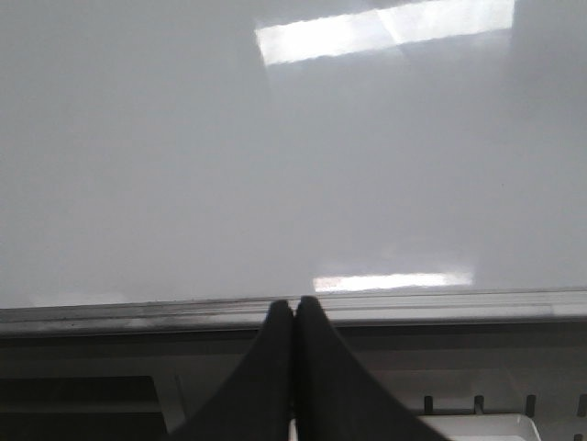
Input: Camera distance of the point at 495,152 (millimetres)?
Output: 301 millimetres
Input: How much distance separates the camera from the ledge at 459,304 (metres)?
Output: 0.296 metres
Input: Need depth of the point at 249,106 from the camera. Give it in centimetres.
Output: 31.9 centimetres
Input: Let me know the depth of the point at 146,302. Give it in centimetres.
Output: 33.0 centimetres
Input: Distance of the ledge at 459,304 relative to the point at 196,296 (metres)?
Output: 0.181 metres
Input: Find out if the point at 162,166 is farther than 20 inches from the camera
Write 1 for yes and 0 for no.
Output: 0
